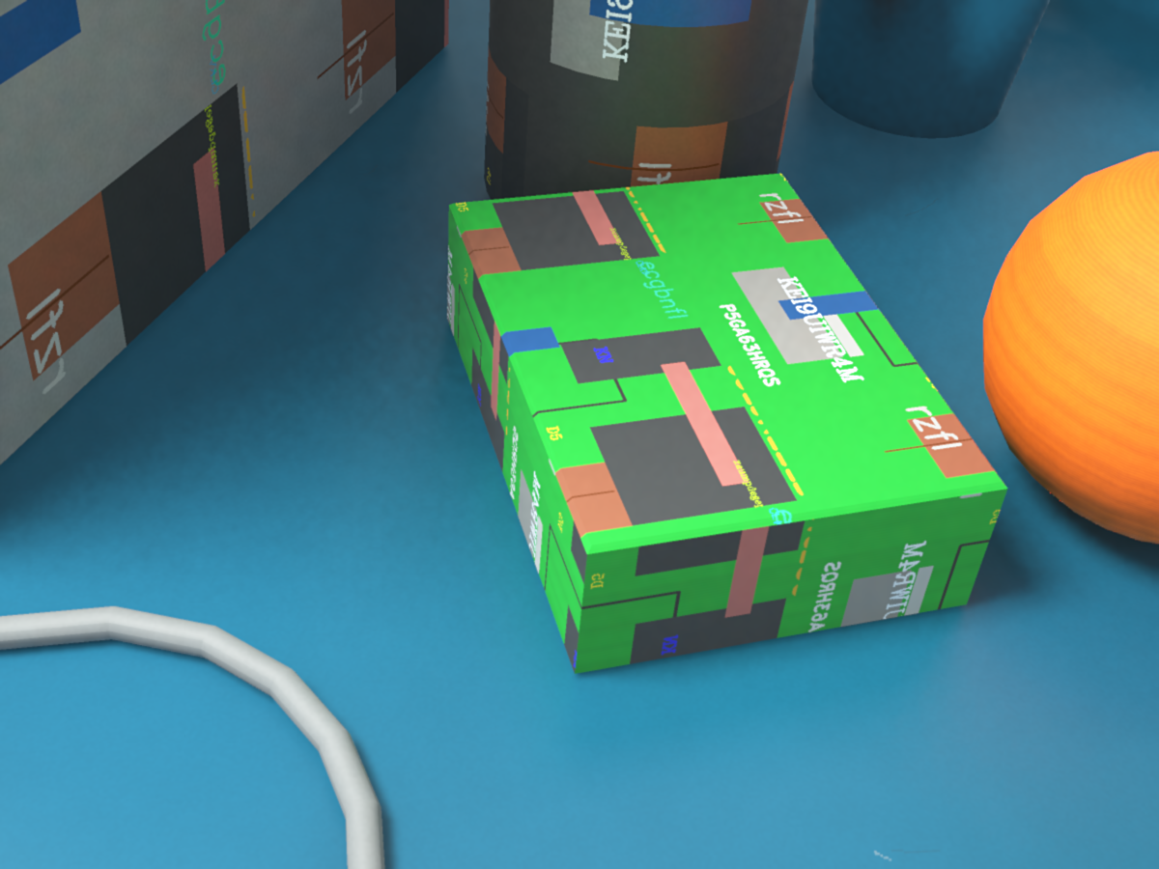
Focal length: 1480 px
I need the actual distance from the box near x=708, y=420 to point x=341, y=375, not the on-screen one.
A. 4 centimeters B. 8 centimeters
B.
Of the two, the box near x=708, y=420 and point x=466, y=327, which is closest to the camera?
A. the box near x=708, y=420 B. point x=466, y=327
A.
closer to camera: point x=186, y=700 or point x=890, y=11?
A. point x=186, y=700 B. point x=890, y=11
A.
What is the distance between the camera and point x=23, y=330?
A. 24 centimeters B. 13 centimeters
A.
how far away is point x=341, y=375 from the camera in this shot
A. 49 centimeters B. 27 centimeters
B.
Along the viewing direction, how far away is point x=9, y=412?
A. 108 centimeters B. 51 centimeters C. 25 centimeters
C.
